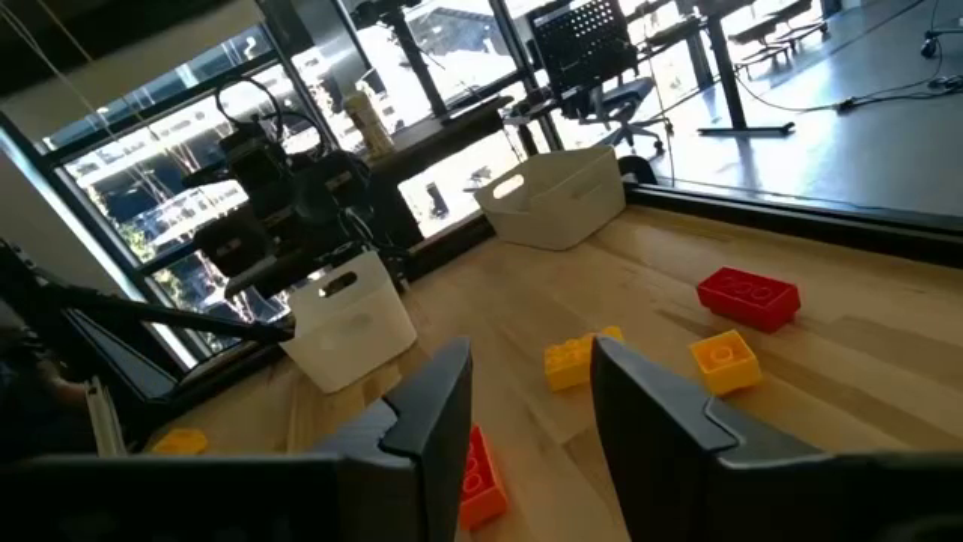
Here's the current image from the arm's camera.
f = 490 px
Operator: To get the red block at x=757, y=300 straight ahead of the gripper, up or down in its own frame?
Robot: down
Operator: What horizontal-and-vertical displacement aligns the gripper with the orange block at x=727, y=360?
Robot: 13.6 cm to the right / 10.2 cm down
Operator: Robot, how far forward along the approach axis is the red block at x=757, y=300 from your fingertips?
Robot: approximately 21.6 cm
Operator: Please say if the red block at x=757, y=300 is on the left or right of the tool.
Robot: right
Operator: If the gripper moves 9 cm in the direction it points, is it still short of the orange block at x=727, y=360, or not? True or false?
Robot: true
